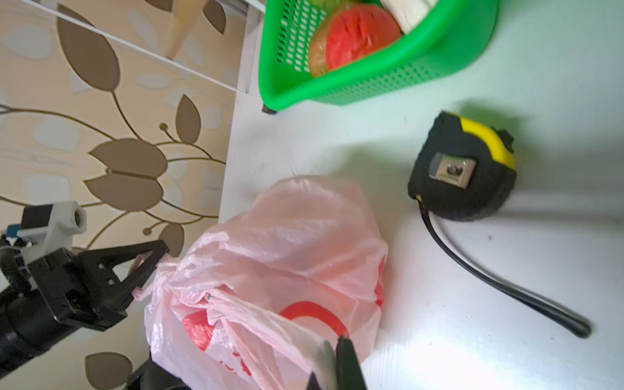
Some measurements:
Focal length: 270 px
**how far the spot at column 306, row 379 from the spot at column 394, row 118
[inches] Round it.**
I'd say 9 inches.

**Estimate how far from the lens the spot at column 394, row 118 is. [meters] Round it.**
It's about 0.28 meters away.

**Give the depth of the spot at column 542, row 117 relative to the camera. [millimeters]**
Close to 171 millimeters.

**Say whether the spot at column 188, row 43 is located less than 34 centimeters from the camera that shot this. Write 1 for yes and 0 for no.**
0

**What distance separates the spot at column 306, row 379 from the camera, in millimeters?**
It's about 134 millimeters away.

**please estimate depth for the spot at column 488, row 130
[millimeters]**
The spot at column 488, row 130 sits about 173 millimeters away.

